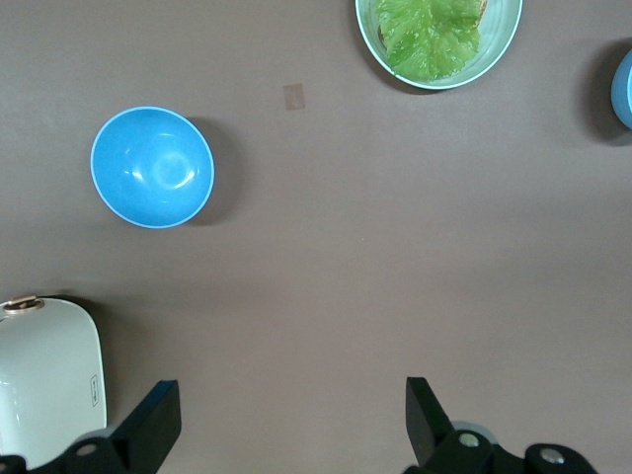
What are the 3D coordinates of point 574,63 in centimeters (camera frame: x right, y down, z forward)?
(32.9, -22.9, 48.9)

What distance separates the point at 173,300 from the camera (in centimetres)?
51.8

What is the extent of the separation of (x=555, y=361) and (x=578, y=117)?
357mm

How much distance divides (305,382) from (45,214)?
0.414 meters

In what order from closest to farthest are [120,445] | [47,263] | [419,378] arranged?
[120,445]
[419,378]
[47,263]

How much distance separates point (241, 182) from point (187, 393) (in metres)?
0.314

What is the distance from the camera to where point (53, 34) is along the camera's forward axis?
443 mm

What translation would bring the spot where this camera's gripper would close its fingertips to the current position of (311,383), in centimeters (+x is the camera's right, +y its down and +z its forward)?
(-0.1, 14.6, 39.4)

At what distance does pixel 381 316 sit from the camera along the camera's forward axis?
21.39 inches

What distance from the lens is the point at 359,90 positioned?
478 millimetres

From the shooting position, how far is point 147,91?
0.462 metres

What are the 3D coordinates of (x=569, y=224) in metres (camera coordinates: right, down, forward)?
(0.352, -0.023, 0.534)

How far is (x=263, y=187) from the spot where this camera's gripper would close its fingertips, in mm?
361

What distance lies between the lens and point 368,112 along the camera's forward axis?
1.589 feet

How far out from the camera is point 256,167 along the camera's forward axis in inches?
19.26

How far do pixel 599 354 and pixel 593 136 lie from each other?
0.327 metres

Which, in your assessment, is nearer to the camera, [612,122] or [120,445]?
[120,445]

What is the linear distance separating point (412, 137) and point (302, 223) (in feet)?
0.593

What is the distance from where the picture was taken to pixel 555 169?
1.693 feet

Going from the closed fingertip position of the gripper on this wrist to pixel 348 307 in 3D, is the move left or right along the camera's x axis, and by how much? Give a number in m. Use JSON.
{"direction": "right", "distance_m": 0.051}

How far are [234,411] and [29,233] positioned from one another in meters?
0.367

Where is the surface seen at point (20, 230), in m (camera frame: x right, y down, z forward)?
(-0.383, -0.014, 0.486)

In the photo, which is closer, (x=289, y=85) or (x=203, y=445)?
(x=289, y=85)

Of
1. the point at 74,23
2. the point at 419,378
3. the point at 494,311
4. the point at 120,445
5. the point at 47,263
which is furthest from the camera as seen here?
the point at 494,311

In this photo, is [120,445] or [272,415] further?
[272,415]

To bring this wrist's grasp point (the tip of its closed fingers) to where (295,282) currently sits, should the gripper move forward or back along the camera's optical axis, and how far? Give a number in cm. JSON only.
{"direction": "forward", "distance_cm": 36.0}

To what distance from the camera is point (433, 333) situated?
0.554 meters
